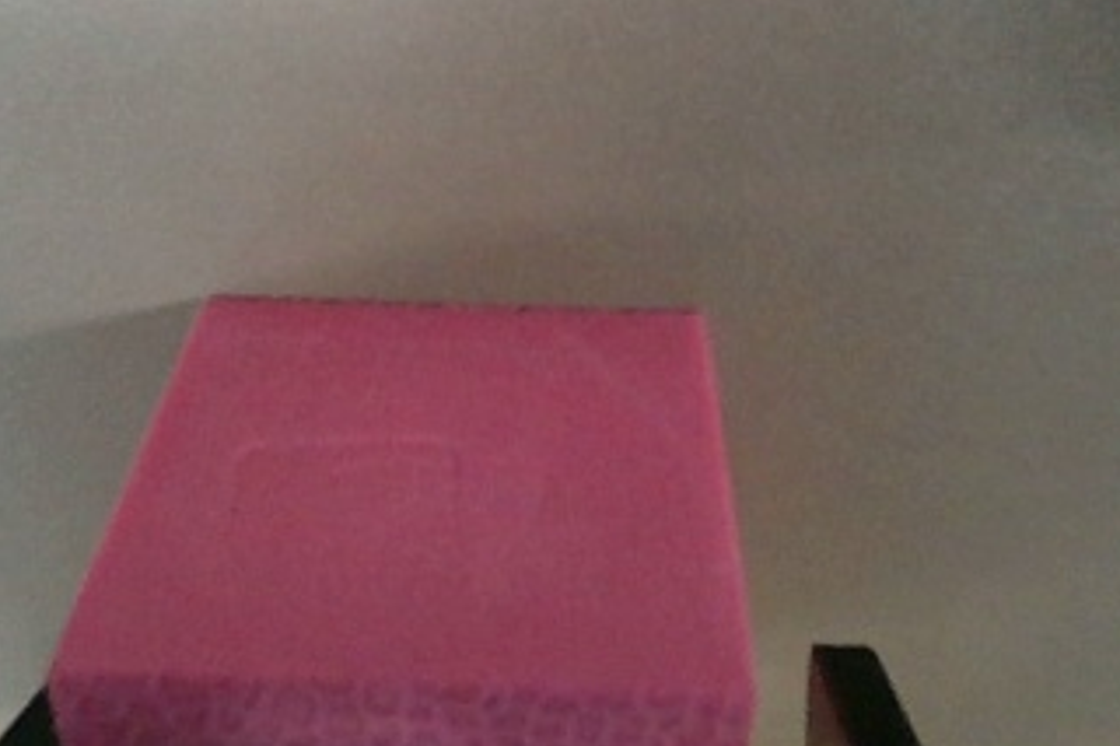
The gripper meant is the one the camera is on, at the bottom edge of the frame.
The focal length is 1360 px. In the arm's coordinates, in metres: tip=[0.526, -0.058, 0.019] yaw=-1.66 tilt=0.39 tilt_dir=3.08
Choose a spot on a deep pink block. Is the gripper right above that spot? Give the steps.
Deep pink block: pixel (397, 639)
Where the gripper would land: (478, 730)
Offset right in the picture ≈ -0.004 m
Offset up in the picture ≈ 0.044 m
Picture right, in the arm's axes = (cos(yaw), sin(yaw)) = (cos(-1.66), sin(-1.66)) = (-0.089, -0.996)
Picture up, in the arm's axes = (-sin(yaw), cos(yaw)) = (0.996, -0.089)
Move = offset right × picture right + offset up × picture up = -0.004 × (-0.089, -0.996) + 0.044 × (0.996, -0.089) = (0.044, 0.000) m
Target = tip + move = (0.526, -0.058) + (0.044, 0.000) = (0.570, -0.058) m
Distance to move = √(0.044² + 0.000²) = 0.044 m
Lined up (within 0.02 m)? 0.044 ≥ 0.02, so no
